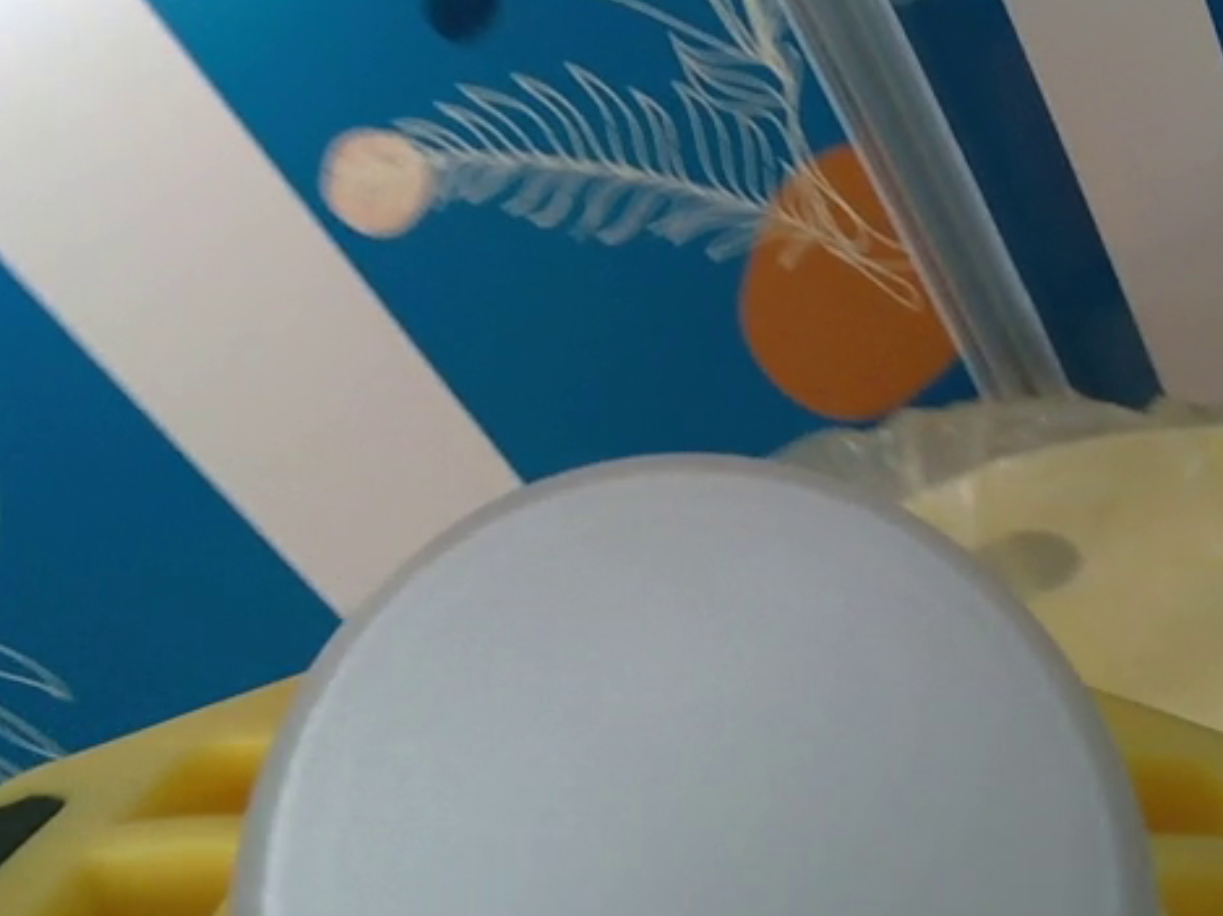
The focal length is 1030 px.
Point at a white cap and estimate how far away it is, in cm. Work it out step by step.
Position in the image: (679, 703)
Opposite edges: (298, 704), (1091, 704)
Apparent span = 1091 - 298 = 793 px
Real span ≈ 4.5 cm
Depth = focal length × real span / apparent span = 1030 × 4.5 / 793 = 5.8 cm
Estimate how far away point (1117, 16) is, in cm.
34.8
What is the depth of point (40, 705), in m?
0.528
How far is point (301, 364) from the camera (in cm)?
51.0
